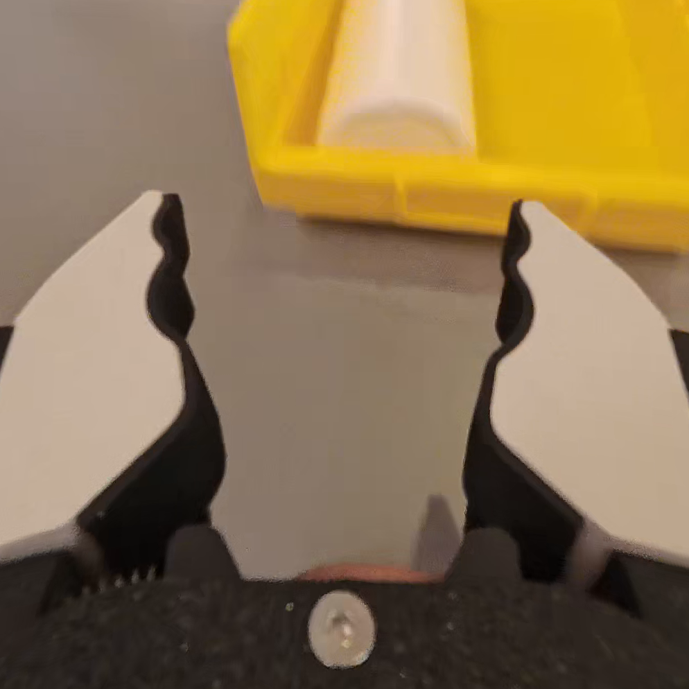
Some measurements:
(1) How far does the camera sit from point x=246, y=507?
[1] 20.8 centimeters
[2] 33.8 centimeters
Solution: [1]
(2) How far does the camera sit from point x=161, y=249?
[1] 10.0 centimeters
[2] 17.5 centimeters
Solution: [1]
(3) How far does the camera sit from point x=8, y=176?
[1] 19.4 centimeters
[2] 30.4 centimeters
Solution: [2]
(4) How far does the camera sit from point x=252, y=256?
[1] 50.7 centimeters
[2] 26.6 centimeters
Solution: [2]
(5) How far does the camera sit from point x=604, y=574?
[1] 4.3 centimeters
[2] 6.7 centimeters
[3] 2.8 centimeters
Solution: [2]
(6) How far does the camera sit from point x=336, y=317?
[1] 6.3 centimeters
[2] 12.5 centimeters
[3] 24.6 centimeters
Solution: [3]
